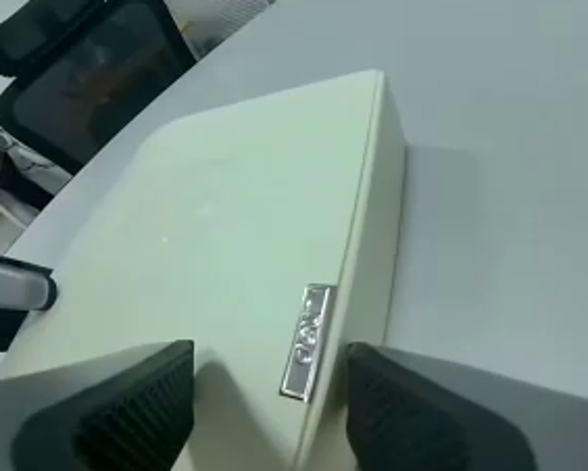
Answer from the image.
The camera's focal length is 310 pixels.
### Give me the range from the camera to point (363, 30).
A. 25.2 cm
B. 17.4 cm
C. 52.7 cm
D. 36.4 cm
D

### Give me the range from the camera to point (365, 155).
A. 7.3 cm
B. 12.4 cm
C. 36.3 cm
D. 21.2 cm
B

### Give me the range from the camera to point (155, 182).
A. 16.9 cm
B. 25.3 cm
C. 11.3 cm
A

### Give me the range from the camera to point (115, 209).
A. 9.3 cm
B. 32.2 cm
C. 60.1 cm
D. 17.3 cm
D

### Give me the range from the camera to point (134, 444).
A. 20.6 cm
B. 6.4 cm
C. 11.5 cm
B

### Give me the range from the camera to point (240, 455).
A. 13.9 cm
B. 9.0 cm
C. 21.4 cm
B

